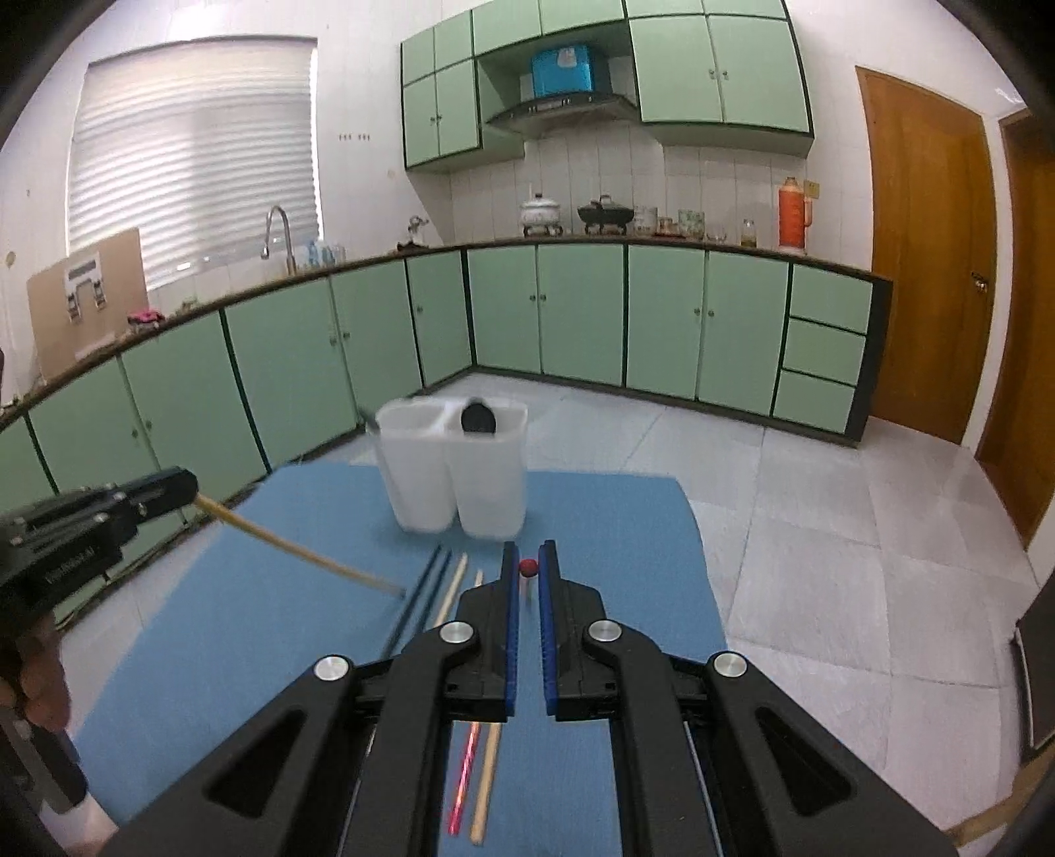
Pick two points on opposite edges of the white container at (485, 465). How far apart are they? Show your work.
True span ≈ 6.8 cm
Opposite edges: (449, 468), (524, 469)
Span in pixels = √((524 - 449)² + (469 - 468)²) = 75 px
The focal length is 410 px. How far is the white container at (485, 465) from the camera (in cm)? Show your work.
Distance from the camera = focal length · true span / span in pixels = 410 · 6.8 / 75 = 37.2 cm
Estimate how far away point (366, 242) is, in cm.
207.5
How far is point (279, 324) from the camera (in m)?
1.30
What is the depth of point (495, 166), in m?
2.25
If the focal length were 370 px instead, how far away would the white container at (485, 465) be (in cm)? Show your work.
Distance from the camera = focal length · true span / span in pixels = 370 · 6.8 / 75 = 33.5 cm
